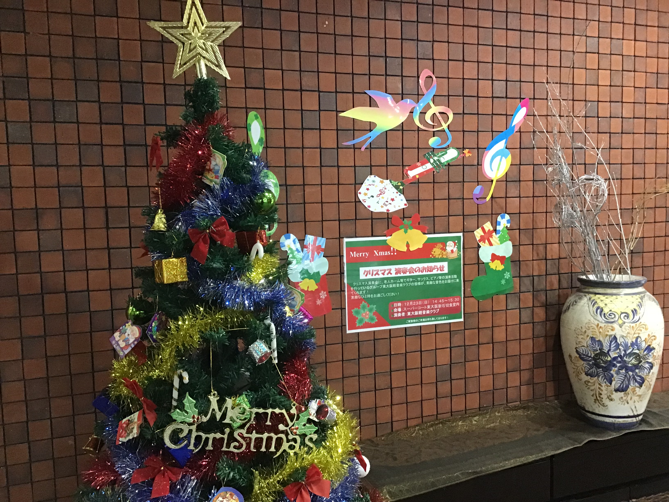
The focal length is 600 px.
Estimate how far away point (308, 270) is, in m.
1.289
